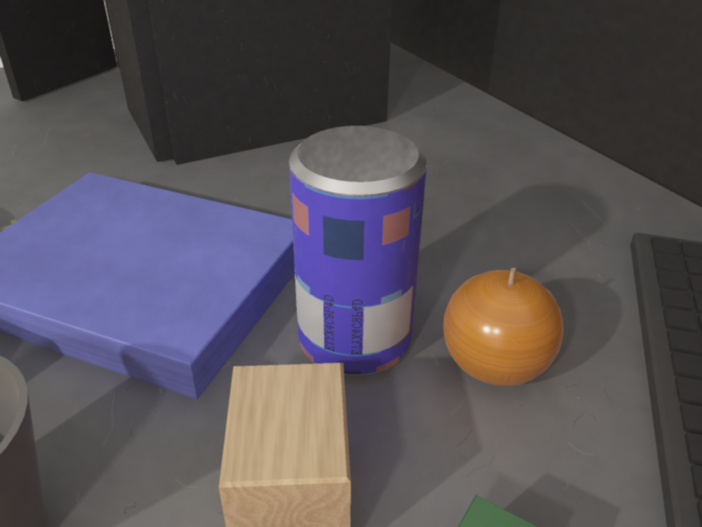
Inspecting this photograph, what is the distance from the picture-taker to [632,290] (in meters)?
0.429

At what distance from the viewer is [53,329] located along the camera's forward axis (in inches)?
14.42

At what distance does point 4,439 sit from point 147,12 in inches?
14.02

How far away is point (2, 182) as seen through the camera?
1.749ft

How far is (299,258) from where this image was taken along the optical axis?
335 millimetres

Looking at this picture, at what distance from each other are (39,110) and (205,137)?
0.678ft

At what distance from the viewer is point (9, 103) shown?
2.159 ft

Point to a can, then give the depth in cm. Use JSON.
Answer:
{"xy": [356, 245], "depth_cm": 31.0}

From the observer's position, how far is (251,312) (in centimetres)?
38.9

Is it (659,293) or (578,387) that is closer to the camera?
(578,387)

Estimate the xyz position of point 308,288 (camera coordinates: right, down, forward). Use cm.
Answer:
(-2.2, 1.3, 33.9)

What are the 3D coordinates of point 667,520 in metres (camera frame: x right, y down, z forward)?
(0.140, 0.113, 0.293)

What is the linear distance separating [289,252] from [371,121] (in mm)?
245

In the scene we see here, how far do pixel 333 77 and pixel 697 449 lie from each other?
409mm

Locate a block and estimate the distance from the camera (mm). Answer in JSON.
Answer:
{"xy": [287, 448], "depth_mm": 262}

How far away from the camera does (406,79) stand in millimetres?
719

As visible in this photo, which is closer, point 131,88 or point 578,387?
point 578,387

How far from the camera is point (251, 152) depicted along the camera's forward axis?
1.898ft

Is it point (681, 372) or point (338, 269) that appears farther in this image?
point (681, 372)
